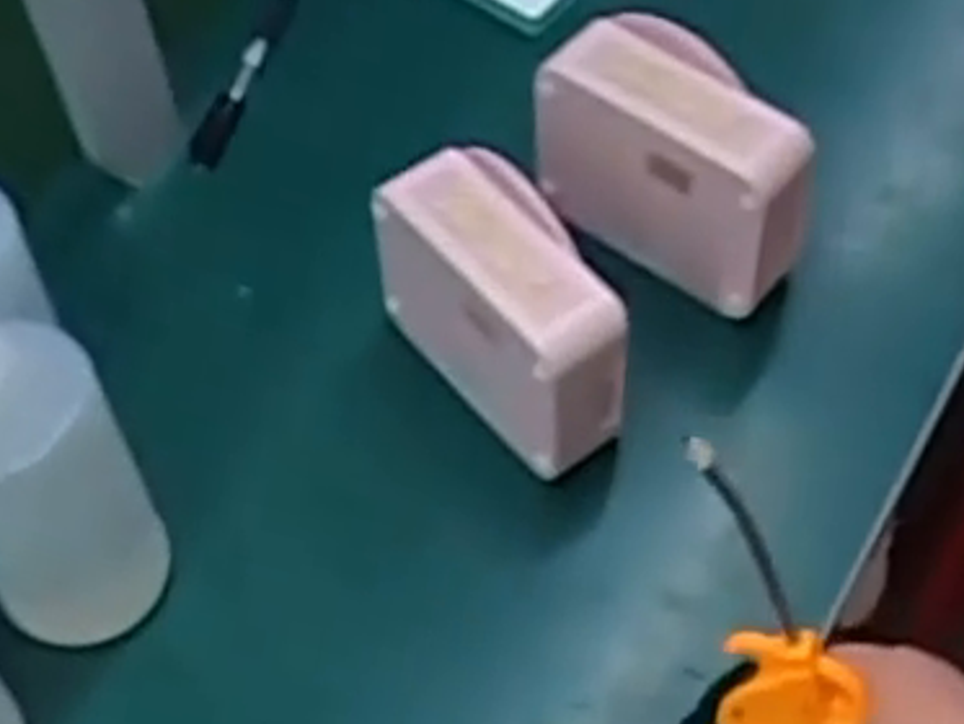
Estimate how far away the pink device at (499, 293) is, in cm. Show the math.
Edge pixels: (400, 172), (609, 444)
Physical size ≈ 15.4 cm
Size in pixels = √((609 − 400)² + (444 − 172)²) = 343 px
Focal length ≈ 1730 px
Depth = focal length × physical size ÷ size in pixels = 1730 × 15.4 ÷ 343 = 77.7 cm
